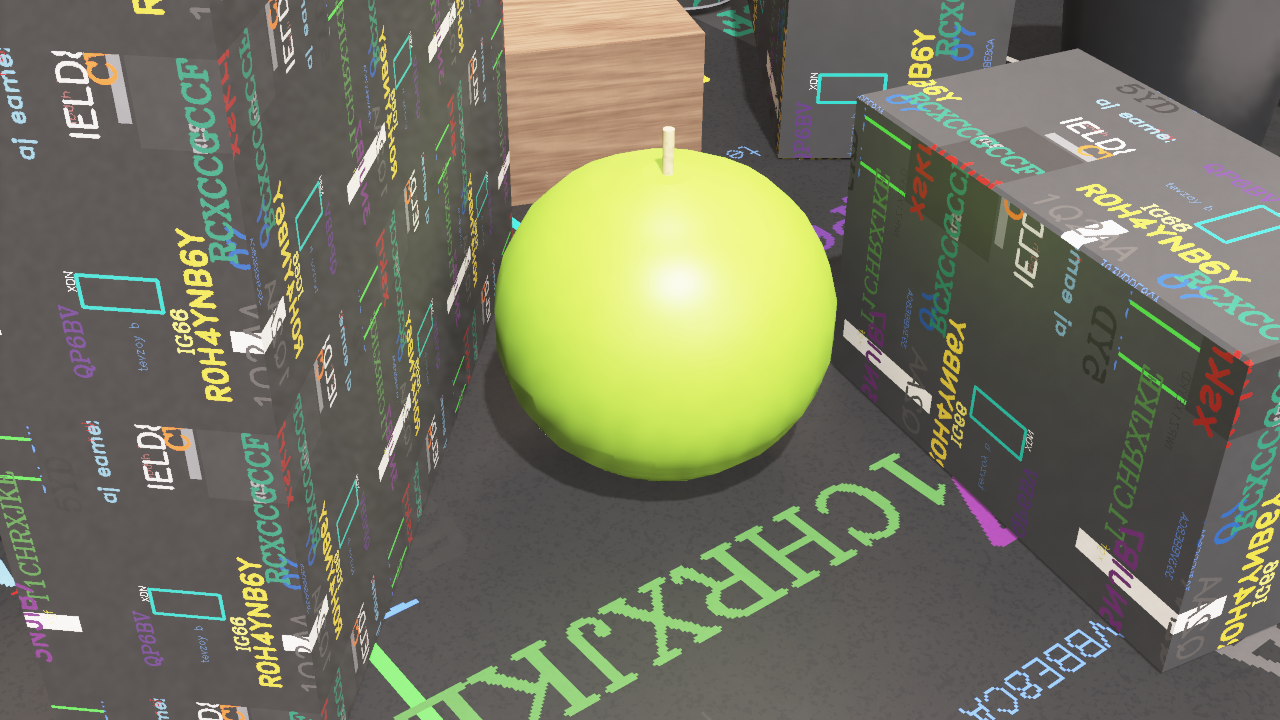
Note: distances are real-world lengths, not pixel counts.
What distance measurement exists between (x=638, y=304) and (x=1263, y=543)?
12.9 centimetres

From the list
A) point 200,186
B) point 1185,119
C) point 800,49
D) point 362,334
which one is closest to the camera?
point 200,186

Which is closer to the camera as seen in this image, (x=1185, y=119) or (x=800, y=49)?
(x=1185, y=119)

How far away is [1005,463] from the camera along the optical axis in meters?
0.329

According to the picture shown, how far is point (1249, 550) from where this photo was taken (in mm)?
290

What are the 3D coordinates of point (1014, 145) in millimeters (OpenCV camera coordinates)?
(80, -46, 325)

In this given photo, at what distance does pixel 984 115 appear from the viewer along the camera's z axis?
1.105ft

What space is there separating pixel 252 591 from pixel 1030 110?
0.650 feet

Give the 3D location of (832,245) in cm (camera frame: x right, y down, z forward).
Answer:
(5.5, -3.3, 43.8)

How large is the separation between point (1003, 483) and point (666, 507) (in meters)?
0.074

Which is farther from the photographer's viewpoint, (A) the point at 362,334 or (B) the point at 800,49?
(B) the point at 800,49

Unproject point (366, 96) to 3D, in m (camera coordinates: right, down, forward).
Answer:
(-0.049, -0.047, 0.270)

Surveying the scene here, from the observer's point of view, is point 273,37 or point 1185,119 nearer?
point 273,37

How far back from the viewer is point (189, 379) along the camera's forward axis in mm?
230

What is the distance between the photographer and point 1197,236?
0.960 feet

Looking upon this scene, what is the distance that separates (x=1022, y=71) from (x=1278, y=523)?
124 millimetres

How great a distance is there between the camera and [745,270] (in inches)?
12.14

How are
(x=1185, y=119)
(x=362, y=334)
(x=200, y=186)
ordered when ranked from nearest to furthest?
(x=200, y=186)
(x=362, y=334)
(x=1185, y=119)

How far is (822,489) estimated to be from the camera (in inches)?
13.62

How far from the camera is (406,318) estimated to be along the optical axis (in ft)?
1.017

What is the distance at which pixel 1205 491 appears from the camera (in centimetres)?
27.5

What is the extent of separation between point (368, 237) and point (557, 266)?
48 mm

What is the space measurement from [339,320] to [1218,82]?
277 mm
